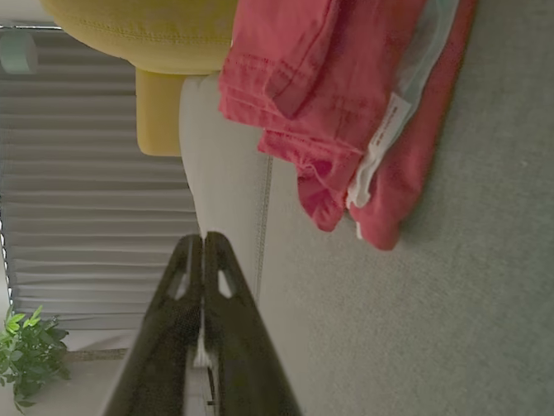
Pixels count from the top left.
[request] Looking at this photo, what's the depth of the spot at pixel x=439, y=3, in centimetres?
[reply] 16.2
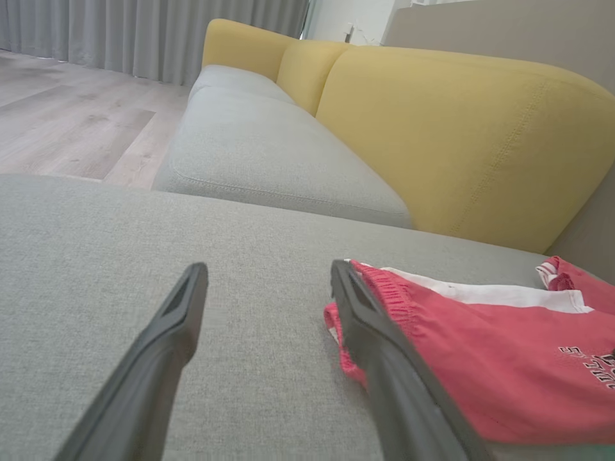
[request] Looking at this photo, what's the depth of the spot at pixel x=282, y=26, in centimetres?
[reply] 332.8
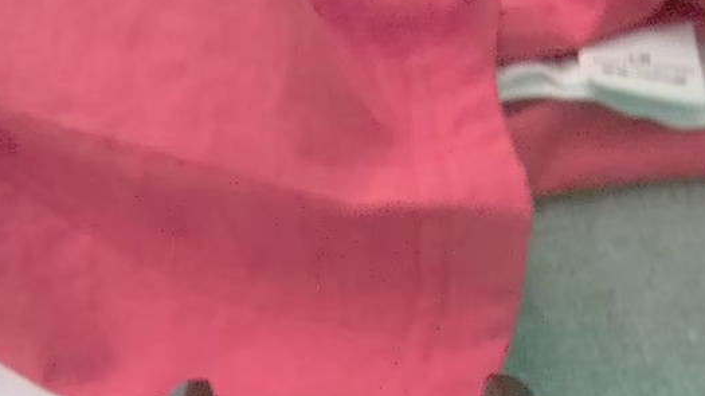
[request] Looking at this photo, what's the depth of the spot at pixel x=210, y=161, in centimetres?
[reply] 13.6
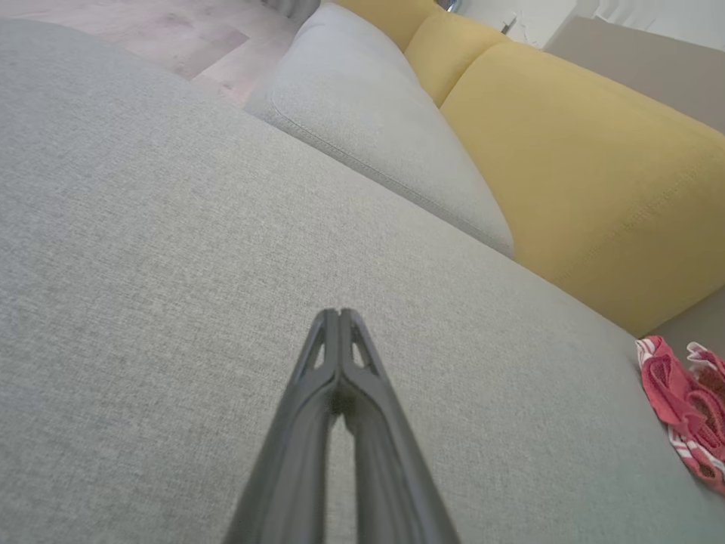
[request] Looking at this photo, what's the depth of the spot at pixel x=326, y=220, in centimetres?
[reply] 29.9
